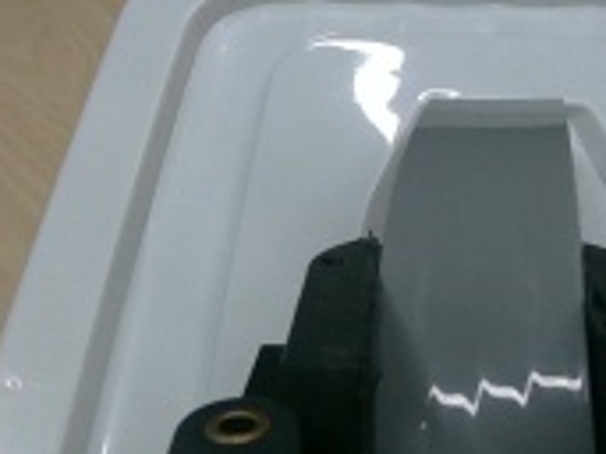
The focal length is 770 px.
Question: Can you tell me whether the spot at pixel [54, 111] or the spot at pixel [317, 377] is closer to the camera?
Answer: the spot at pixel [317, 377]

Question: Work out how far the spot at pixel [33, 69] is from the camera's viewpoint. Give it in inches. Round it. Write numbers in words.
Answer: sixteen inches

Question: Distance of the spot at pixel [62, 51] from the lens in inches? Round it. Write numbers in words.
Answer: sixteen inches

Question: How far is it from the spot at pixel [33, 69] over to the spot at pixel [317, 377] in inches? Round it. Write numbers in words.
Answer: fifteen inches

